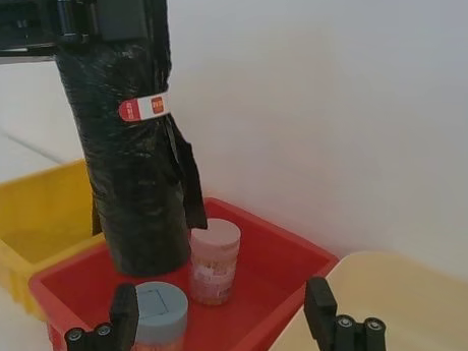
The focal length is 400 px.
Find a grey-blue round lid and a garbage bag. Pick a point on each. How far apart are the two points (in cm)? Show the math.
Grey-blue round lid: pixel (161, 300), depth ≈ 30.5 cm
Garbage bag: pixel (143, 173), depth ≈ 19.6 cm
Gap in the image plane ≈ 8.8 cm
Depth gap = 30.5 - 19.6 = 10.9 cm
Distance = √(gap in the image plane² + depth gap²) = √(8.8² + 10.9²) = 14.0 cm
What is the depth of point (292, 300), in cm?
33.7
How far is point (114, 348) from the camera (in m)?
0.143
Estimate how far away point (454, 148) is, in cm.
34.2
